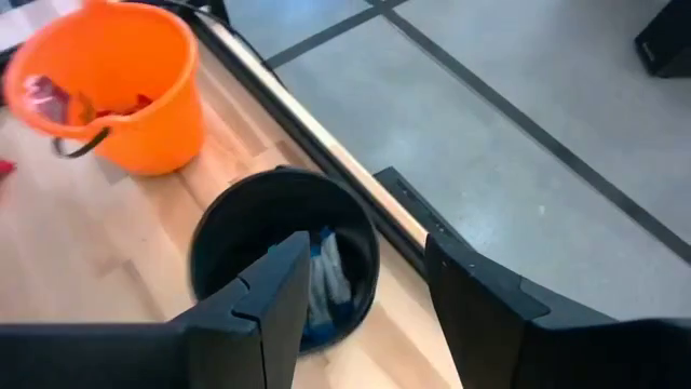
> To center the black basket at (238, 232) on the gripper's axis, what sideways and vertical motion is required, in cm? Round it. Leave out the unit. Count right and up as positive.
[-11, -9]
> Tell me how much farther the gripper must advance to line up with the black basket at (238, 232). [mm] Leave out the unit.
196
